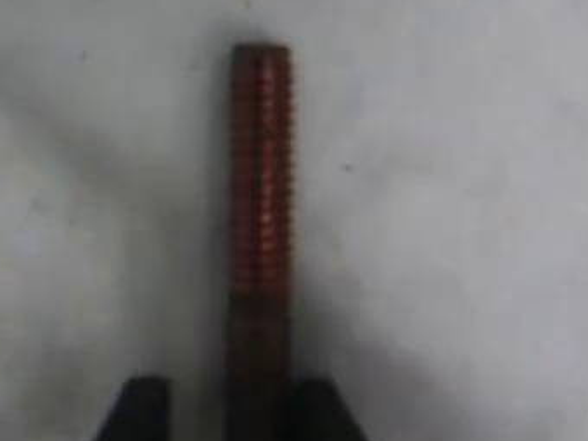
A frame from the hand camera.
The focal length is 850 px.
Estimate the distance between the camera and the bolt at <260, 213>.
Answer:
4.3 inches
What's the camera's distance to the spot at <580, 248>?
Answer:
4.9 inches
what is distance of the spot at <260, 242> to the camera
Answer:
4.3 inches
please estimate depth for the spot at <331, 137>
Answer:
4.7 inches
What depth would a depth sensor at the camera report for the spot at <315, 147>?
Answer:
4.7 inches
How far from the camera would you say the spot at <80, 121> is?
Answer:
4.7 inches
